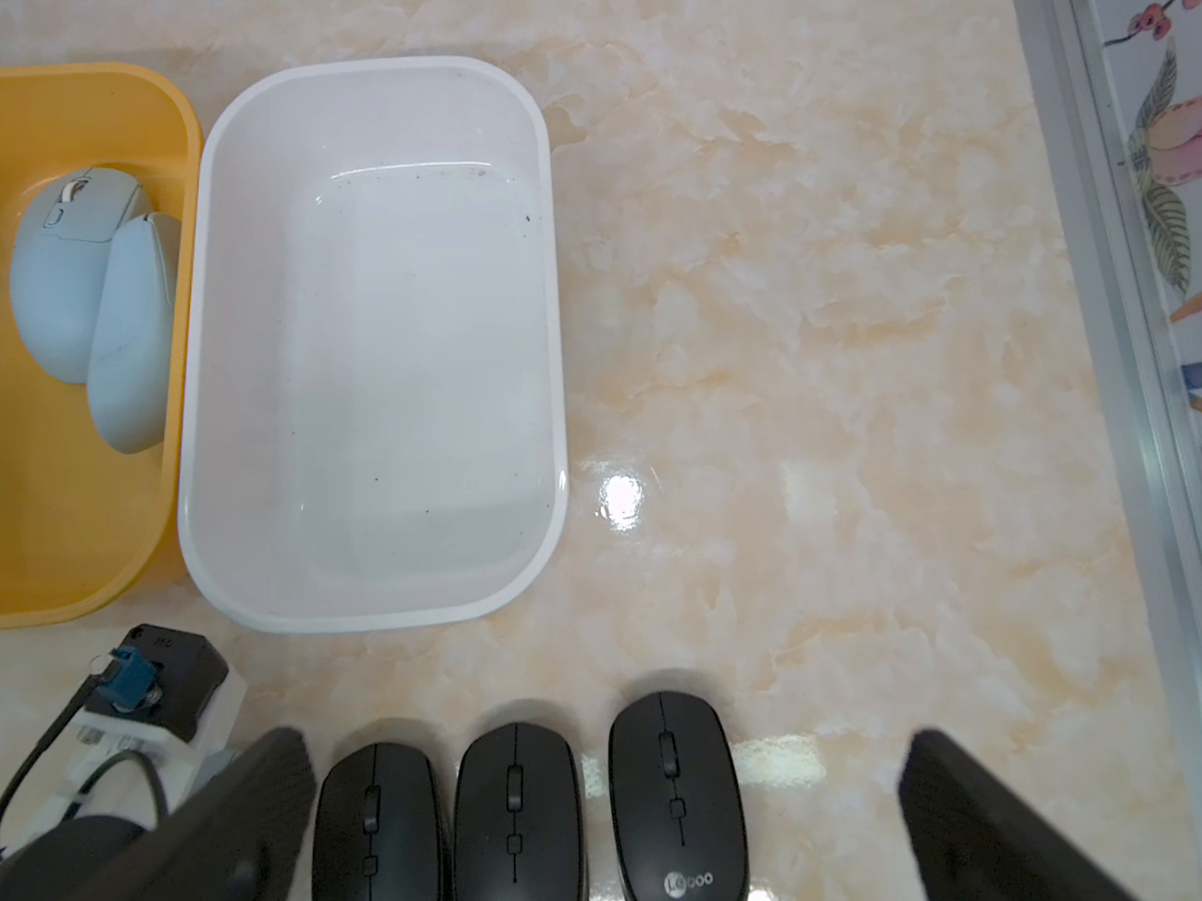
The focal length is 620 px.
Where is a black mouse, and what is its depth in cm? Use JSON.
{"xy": [671, 776], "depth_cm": 27.5}
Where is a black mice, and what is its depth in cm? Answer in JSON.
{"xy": [518, 803], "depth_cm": 27.3}
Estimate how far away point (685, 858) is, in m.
0.264
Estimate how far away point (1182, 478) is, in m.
0.366
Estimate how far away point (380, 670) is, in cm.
30.9
